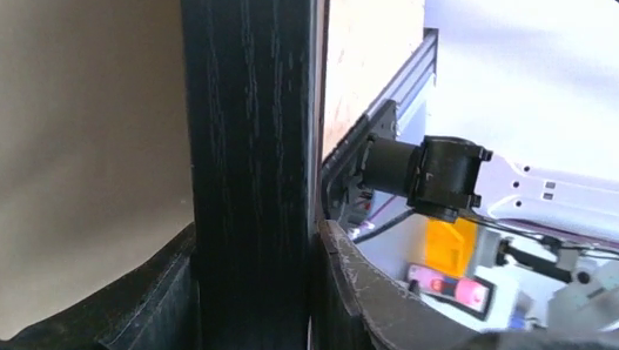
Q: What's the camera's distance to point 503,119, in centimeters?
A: 81.5
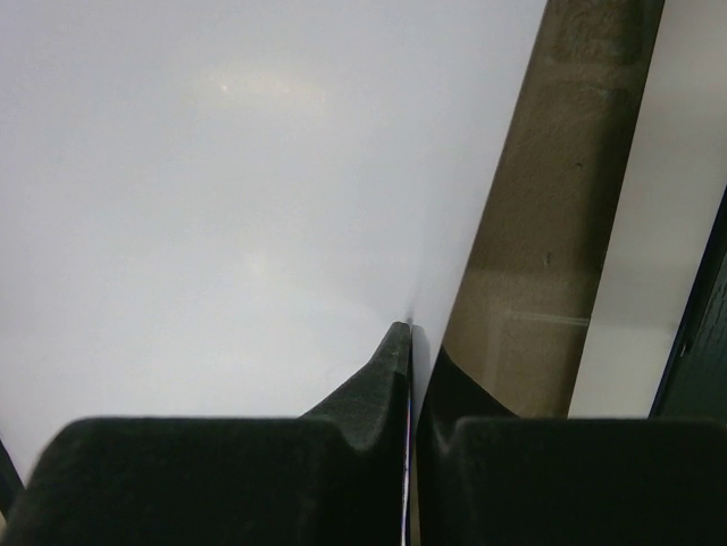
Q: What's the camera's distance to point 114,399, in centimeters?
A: 24.6
